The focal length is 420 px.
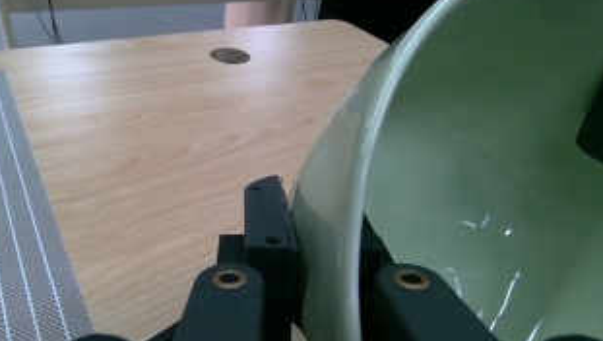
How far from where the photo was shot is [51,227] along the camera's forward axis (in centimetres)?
24.9

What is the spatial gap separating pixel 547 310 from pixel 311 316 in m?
0.112

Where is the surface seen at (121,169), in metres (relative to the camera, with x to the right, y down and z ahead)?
(-0.138, -0.001, 0.308)

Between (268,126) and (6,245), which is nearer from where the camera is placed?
(6,245)

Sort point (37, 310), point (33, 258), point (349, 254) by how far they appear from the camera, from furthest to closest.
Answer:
point (33, 258)
point (37, 310)
point (349, 254)

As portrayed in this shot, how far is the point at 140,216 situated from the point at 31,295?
0.270 ft

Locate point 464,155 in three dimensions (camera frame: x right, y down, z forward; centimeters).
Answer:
(4.9, -0.4, 13.4)

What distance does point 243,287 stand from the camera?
0.066 meters

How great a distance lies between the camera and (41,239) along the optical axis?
241 mm

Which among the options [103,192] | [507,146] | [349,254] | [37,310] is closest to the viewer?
[349,254]

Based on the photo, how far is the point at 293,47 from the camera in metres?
0.571

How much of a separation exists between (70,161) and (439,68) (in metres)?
0.287

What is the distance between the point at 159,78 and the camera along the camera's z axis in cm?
43.6

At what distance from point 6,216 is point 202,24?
7.699ft

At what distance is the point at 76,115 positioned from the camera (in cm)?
35.3

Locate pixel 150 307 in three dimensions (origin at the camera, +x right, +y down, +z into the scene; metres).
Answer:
(-0.084, 0.076, 0.221)

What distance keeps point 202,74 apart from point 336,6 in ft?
4.106

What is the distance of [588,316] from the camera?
0.143 metres

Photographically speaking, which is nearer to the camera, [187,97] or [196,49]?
[187,97]

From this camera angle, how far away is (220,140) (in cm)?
36.3

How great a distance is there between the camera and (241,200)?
1.006 ft

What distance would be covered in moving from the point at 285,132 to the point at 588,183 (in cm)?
28.5

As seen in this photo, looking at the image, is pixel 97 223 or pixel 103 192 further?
pixel 103 192
